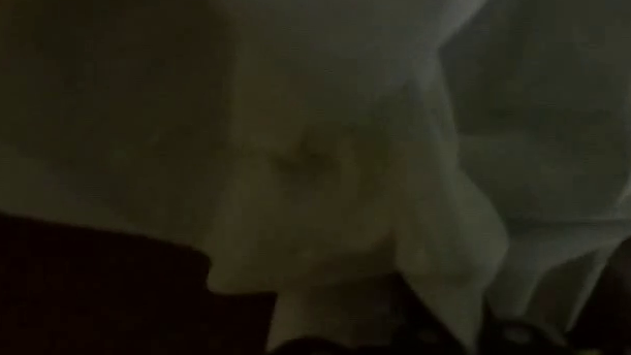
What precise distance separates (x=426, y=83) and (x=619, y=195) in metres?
0.051

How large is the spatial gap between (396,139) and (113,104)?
0.048 metres

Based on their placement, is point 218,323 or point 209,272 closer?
point 209,272

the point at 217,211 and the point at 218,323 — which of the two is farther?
the point at 218,323

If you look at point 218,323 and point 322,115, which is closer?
point 322,115

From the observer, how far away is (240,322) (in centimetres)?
17.0

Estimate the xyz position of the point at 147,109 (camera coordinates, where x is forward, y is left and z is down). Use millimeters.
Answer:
(130, 29, -12)

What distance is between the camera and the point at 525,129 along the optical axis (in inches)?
5.69

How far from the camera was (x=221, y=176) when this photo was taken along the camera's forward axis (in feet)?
0.455

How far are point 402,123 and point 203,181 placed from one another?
0.124 ft

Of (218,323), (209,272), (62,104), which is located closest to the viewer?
(62,104)

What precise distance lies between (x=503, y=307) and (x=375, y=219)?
0.035 metres

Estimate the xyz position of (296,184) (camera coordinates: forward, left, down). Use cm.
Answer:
(13.6, 0.3, 0.1)

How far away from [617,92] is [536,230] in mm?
30

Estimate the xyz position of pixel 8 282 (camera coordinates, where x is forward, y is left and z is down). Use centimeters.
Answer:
(14.8, 6.1, 2.1)

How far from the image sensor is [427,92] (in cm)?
12.9

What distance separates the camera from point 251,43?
0.124m

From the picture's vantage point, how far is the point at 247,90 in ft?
0.425

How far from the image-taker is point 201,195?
0.141 metres

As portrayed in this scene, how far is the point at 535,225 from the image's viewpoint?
14.8cm

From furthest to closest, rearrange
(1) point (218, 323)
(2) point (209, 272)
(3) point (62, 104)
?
1. (1) point (218, 323)
2. (2) point (209, 272)
3. (3) point (62, 104)

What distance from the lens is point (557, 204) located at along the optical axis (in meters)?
0.148

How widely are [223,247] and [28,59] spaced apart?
0.048 meters
